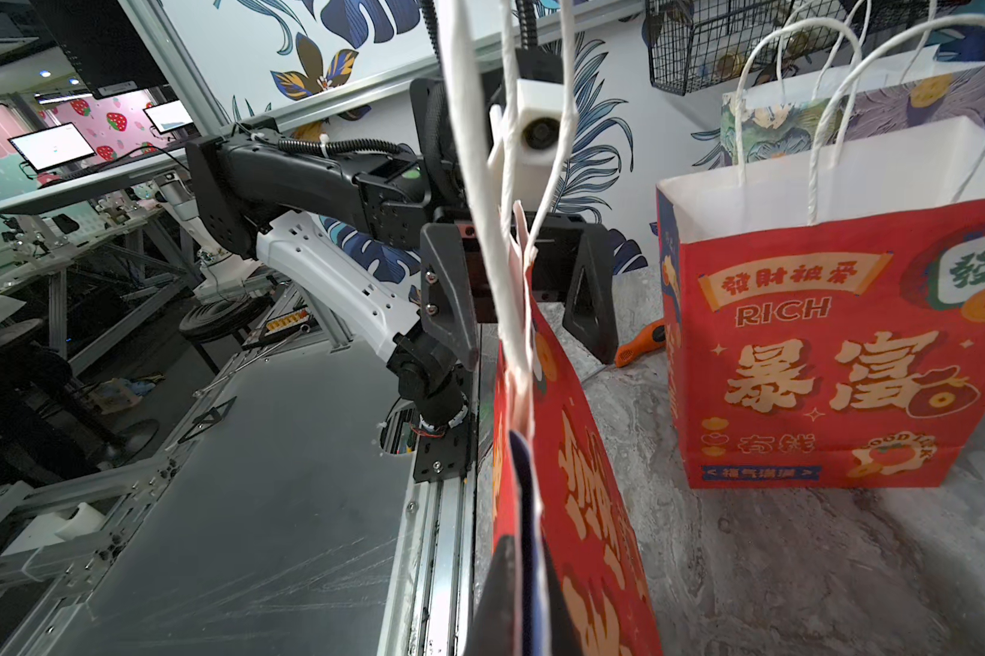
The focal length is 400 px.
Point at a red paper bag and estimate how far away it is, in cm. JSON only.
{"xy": [847, 331], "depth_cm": 28.1}
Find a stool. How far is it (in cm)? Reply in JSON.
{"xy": [212, 321], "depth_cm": 149.1}
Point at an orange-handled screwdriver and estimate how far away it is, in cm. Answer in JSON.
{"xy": [651, 339], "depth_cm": 57.8}
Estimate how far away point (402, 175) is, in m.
0.35
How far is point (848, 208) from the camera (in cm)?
31.9
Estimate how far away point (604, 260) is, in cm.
26.2
